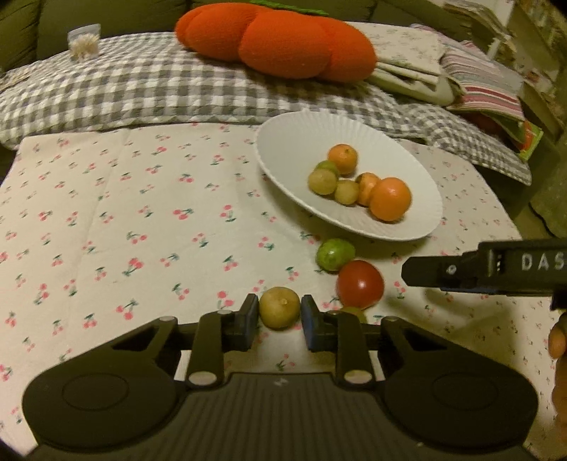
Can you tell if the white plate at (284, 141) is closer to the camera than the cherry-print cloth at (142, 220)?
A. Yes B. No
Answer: B.
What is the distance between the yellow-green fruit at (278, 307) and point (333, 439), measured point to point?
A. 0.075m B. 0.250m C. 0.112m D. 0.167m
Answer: C.
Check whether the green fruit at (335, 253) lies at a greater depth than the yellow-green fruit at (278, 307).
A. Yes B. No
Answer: A.
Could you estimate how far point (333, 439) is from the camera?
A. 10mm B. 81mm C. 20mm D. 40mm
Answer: D.
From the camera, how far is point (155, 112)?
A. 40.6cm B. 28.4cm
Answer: B.
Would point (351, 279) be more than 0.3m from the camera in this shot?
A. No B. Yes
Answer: A.
